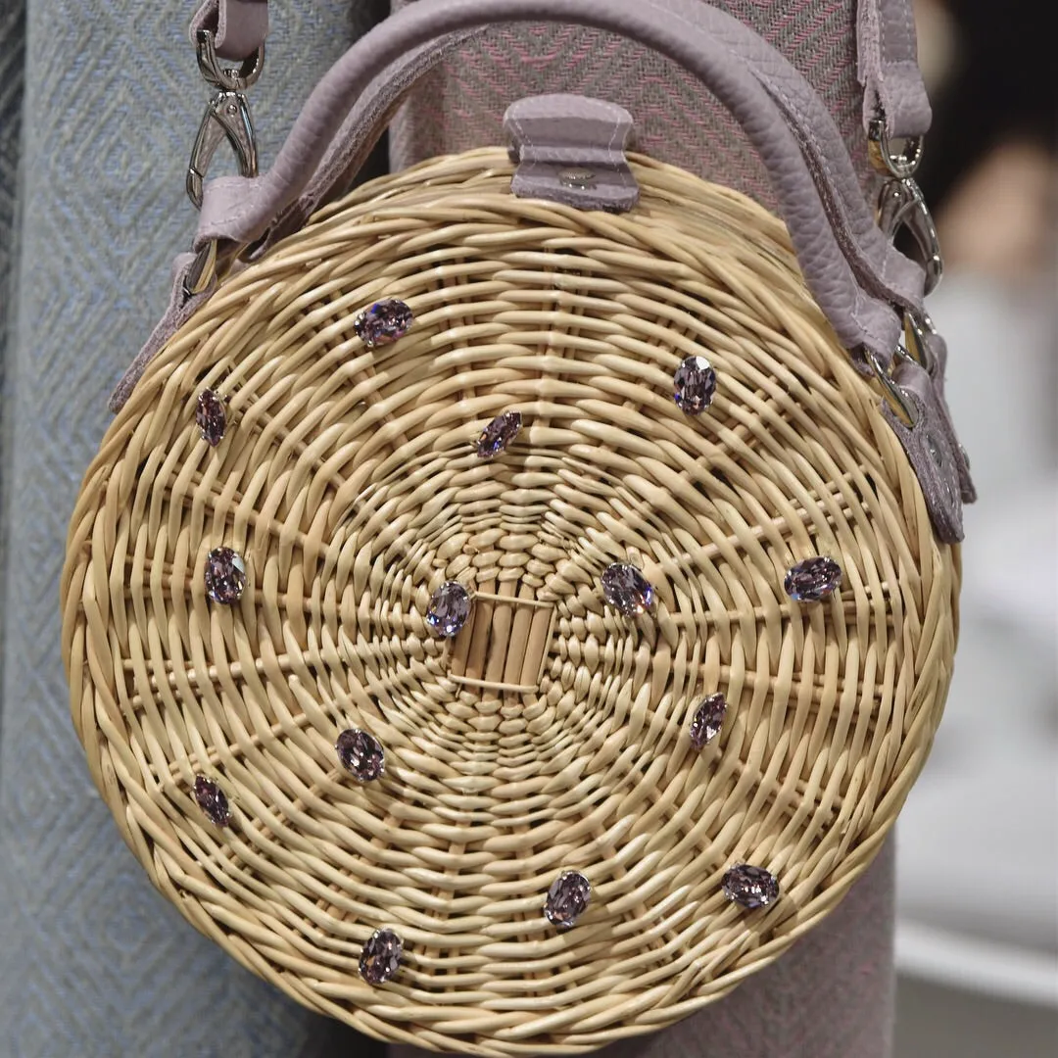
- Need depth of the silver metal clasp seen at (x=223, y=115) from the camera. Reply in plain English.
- Approximately 17.5 inches.
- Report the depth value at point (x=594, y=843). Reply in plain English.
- 16.6 inches from the camera.
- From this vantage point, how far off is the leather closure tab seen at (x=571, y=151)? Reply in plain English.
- Maybe 16.3 inches.
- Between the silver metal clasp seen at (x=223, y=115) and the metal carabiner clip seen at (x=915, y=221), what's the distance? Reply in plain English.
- My estimate is 6.6 inches.
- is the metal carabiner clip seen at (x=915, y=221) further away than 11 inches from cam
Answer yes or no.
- Yes
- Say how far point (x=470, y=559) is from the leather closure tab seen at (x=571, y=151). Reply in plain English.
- Approximately 3.7 inches.
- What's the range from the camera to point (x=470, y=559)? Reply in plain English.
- I'd say 16.8 inches.
